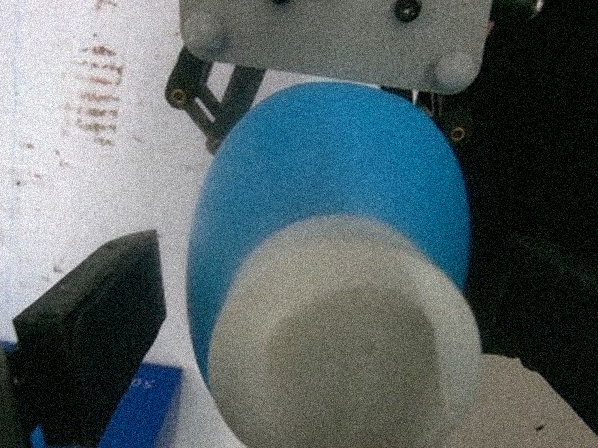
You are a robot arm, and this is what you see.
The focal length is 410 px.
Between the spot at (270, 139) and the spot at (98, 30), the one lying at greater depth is the spot at (98, 30).
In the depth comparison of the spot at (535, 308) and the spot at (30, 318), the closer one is the spot at (30, 318).
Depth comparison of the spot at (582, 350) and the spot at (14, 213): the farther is the spot at (14, 213).
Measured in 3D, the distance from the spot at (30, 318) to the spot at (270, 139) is 6 cm.
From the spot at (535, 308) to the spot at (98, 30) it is 33 cm.
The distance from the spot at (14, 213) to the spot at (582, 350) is 38 cm.
